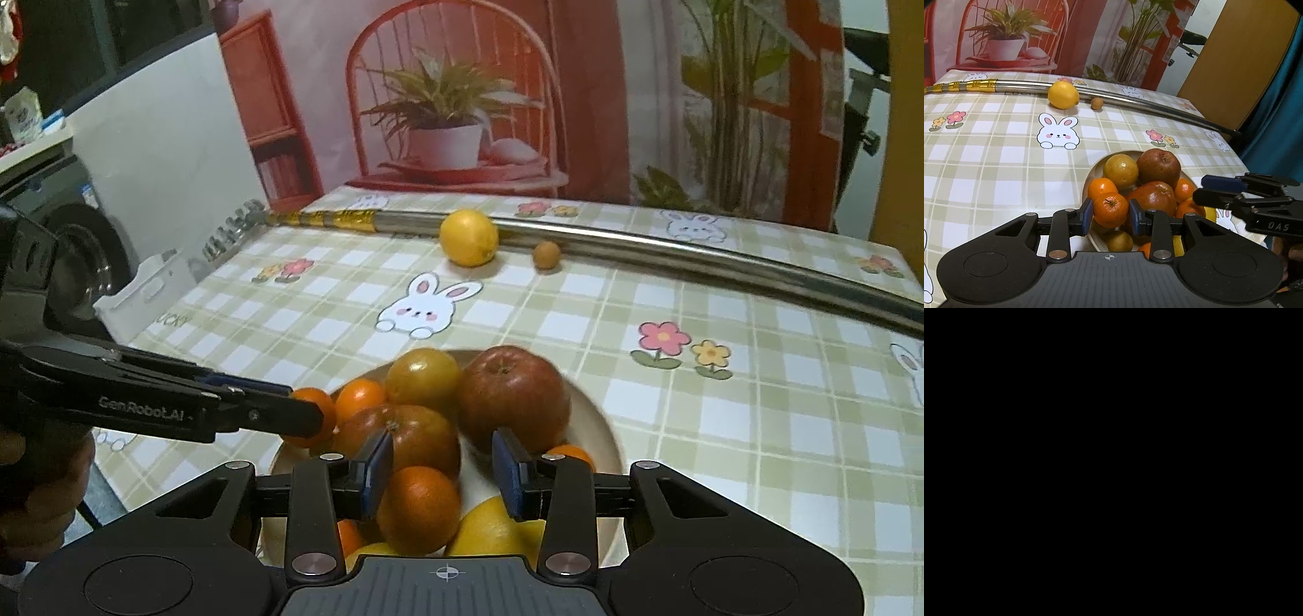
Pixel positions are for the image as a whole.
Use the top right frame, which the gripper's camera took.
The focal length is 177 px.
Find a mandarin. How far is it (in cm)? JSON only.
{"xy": [1110, 210], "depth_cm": 13.6}
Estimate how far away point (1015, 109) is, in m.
0.286
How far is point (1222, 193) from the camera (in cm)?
15.8
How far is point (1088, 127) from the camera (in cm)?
31.8
